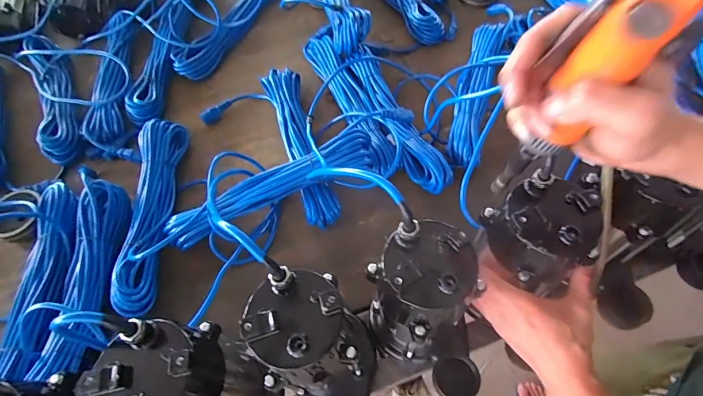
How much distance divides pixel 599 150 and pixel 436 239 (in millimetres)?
145

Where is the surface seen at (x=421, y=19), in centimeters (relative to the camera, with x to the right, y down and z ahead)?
(14.5, -36.8, 78.1)

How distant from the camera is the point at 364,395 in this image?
1.551 ft

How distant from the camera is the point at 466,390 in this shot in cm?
43.7

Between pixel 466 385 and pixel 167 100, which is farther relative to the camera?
pixel 167 100

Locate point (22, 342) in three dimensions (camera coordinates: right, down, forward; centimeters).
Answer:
(-42.8, 18.8, 49.1)

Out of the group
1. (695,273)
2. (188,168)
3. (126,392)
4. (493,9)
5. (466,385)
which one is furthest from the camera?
(493,9)

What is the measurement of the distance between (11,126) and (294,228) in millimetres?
704

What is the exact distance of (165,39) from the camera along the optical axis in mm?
815

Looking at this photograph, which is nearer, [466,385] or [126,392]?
[126,392]

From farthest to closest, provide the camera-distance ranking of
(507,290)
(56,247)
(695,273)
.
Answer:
(56,247)
(695,273)
(507,290)

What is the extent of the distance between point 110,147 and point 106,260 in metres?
0.230

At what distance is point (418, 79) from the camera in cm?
74.6

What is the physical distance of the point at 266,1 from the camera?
3.018 ft

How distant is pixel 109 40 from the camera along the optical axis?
32.99 inches

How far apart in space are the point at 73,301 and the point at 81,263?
6.3cm

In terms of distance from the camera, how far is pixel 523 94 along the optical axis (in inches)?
9.66

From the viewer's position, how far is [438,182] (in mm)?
597

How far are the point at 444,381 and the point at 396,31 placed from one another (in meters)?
0.734

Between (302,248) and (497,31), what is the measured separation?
22.83 inches

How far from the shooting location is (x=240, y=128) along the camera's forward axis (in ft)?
2.444

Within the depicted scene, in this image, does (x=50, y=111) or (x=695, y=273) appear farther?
(x=50, y=111)

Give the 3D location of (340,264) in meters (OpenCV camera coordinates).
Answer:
(-0.018, 0.106, 0.600)
